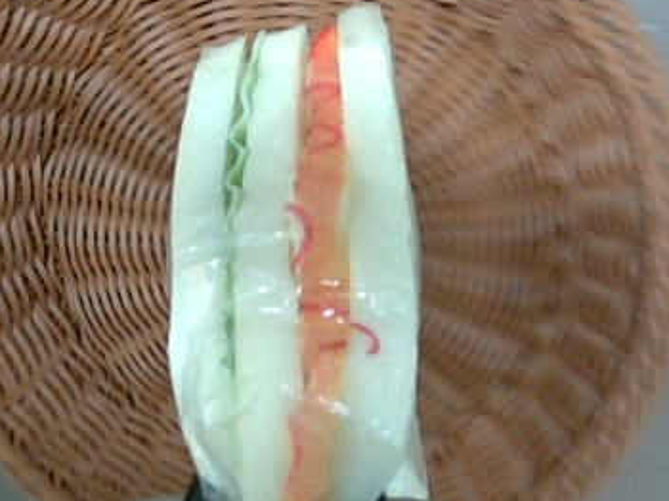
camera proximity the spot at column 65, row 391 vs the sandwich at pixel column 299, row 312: sandwich at pixel column 299, row 312
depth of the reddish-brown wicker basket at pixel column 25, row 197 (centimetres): 31
